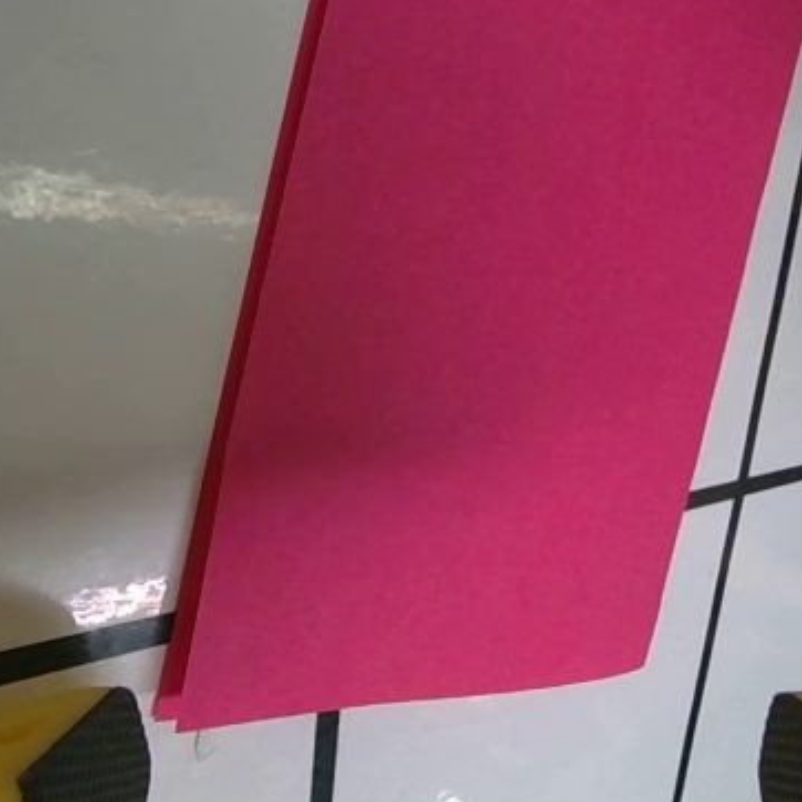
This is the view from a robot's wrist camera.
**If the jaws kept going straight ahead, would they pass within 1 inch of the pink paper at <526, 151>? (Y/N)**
N

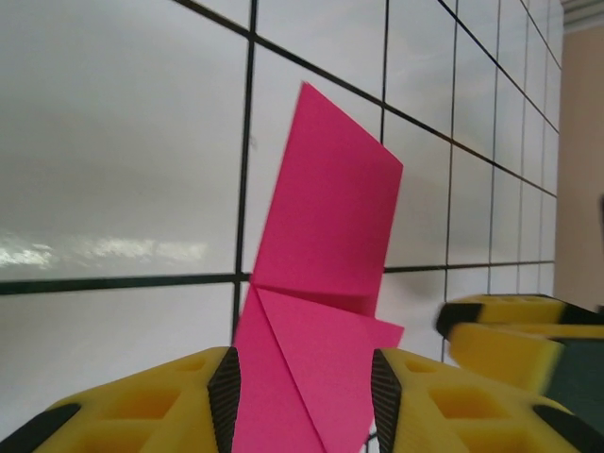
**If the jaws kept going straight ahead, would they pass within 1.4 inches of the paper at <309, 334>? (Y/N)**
N

